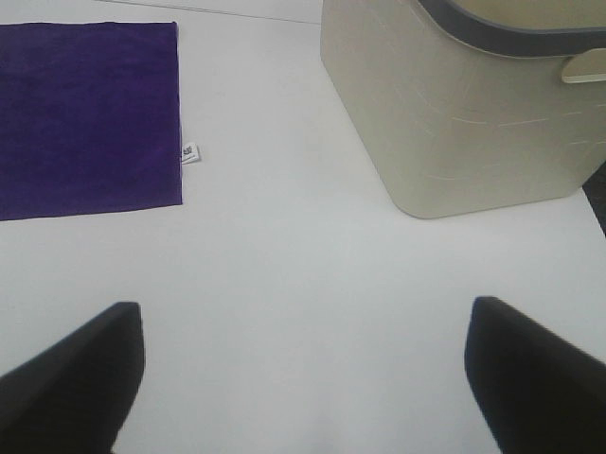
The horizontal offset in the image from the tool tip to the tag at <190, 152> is 11cm to the left.
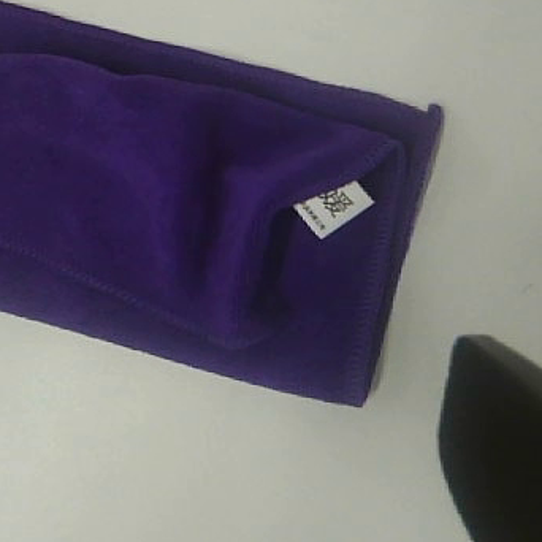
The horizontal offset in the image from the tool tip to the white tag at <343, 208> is 7cm to the right.
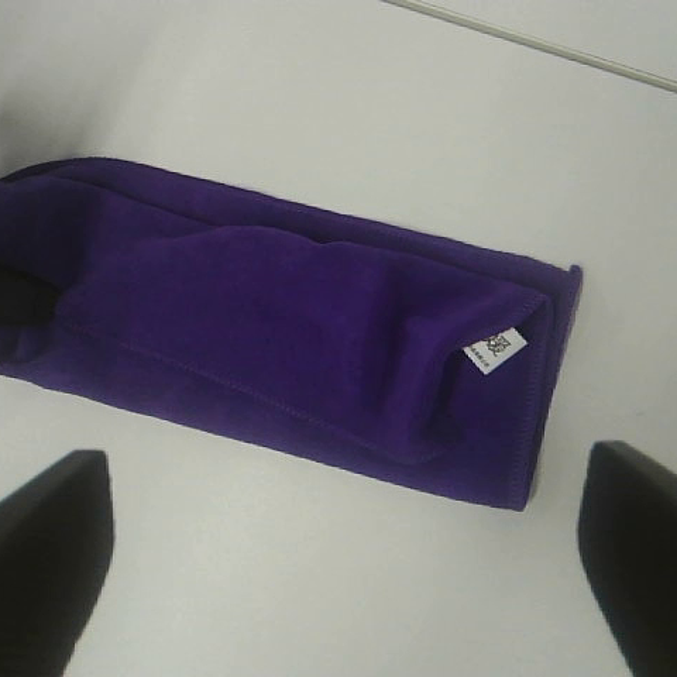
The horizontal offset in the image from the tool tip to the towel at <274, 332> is 3cm to the left.
